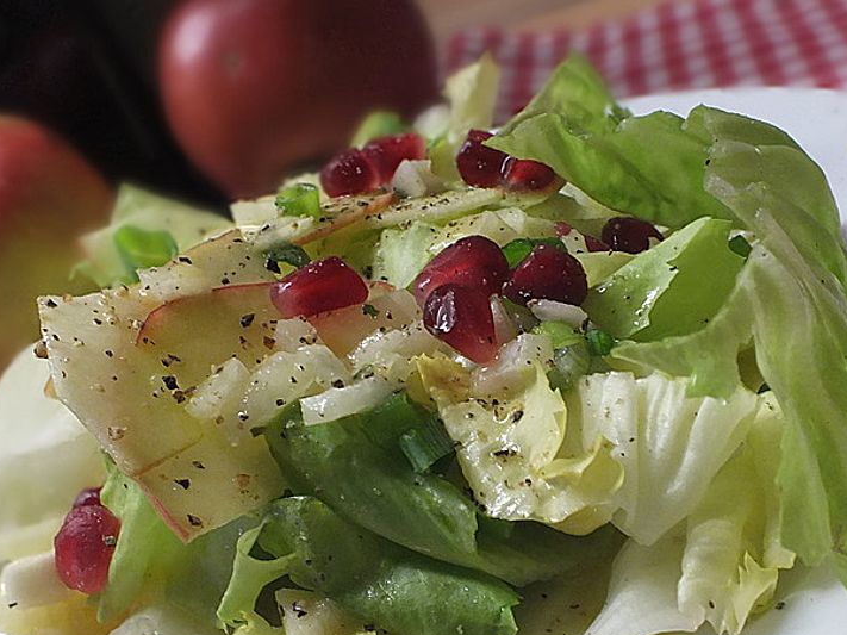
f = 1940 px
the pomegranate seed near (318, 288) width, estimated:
0.6 centimetres
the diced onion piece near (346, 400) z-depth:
21.1 centimetres
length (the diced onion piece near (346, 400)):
1.1 centimetres
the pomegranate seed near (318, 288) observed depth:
22.2 centimetres
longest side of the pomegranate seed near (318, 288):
1.1 centimetres
